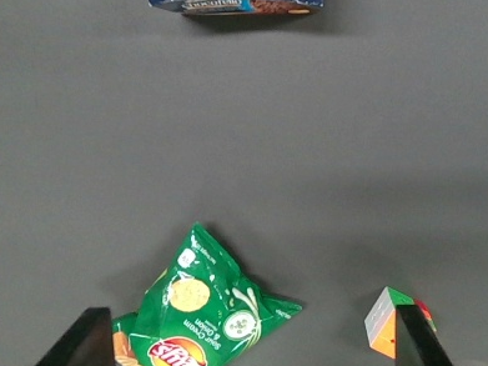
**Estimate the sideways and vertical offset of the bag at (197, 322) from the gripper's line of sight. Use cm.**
The move is 8.5 centimetres left and 20.3 centimetres down.

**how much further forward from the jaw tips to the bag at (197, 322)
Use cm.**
Estimated 35.5 centimetres.

